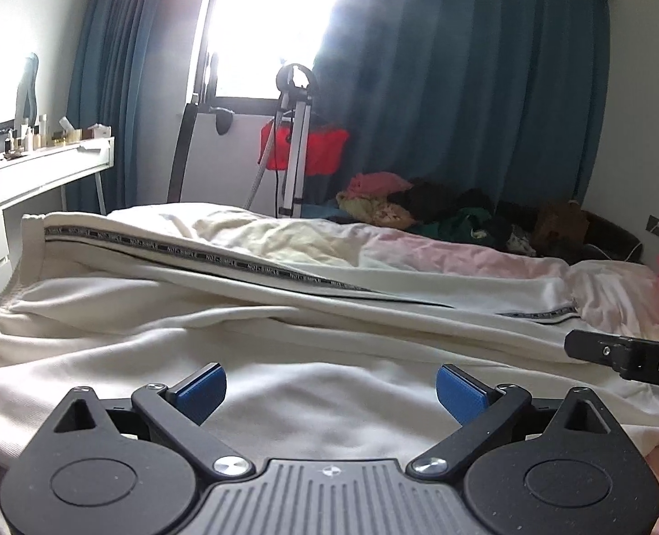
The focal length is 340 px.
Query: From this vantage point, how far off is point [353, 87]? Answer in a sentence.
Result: Point [353, 87] sits 147.9 cm from the camera.
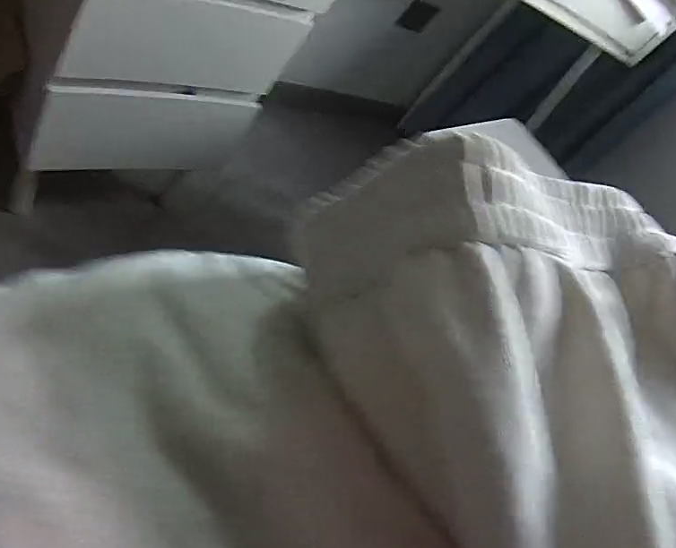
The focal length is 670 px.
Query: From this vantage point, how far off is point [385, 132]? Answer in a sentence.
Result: Point [385, 132] sits 188.2 cm from the camera.
